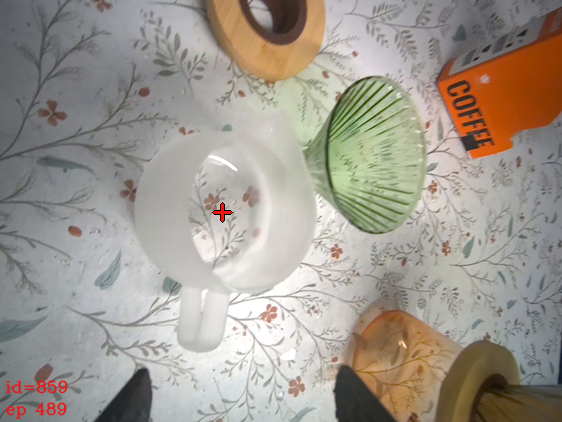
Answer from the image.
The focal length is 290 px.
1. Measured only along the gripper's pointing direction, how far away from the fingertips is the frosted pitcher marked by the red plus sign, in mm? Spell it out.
one hundred forty-three millimetres
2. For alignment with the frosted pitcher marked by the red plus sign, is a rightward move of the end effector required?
no
